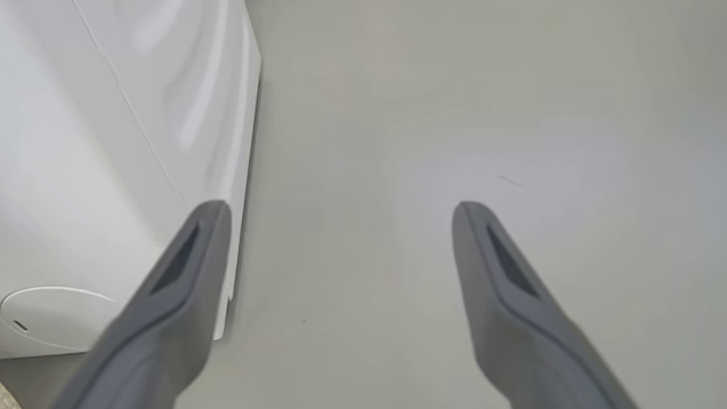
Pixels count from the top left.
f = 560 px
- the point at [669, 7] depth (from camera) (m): 0.705
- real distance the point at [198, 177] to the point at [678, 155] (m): 0.443
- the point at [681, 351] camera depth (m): 0.438
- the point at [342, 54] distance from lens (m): 0.746
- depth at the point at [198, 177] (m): 0.451
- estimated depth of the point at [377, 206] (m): 0.567
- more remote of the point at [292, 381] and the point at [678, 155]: point at [678, 155]
